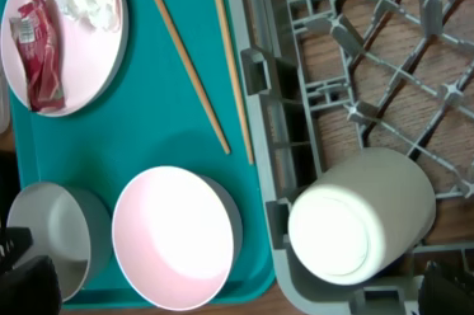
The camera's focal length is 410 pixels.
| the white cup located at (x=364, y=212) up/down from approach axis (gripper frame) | Down: 5.5 cm |
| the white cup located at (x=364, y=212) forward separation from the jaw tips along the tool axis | 10.2 cm |
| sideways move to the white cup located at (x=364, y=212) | Right: 6.4 cm |
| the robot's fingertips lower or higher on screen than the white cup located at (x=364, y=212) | Lower |
